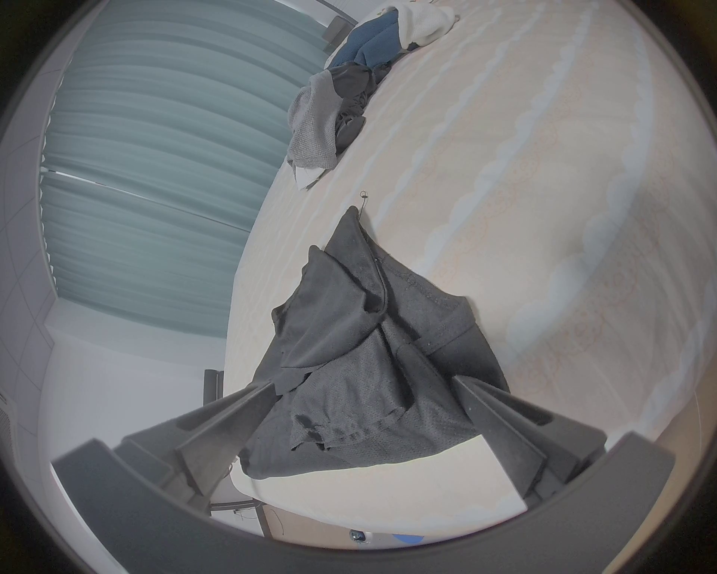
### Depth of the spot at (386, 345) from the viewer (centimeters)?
13.0 cm

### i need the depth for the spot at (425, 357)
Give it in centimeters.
10.6 cm

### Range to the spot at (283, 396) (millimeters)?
229 mm

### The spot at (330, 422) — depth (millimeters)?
146 mm

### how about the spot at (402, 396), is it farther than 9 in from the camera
no

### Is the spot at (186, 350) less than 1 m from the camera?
no

